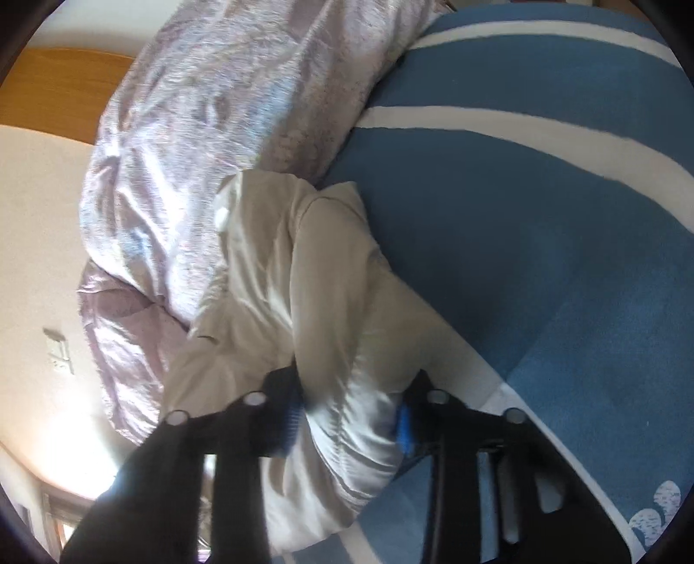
Please verify whether the lens is less than 20 inches from the crumpled lilac duvet at (207,130). (yes/no)
Yes.

Distance, the blue-and-white bed cover at (542,242) to the cream padded jacket at (312,294)? Round it. Write numbers in words.
Four inches.

what depth is the cream padded jacket at (312,294) at
Round it. Write numbers in words.
Five inches.

is the camera less than 6.4 inches away from the blue-and-white bed cover at (542,242)
(yes/no)
Yes.

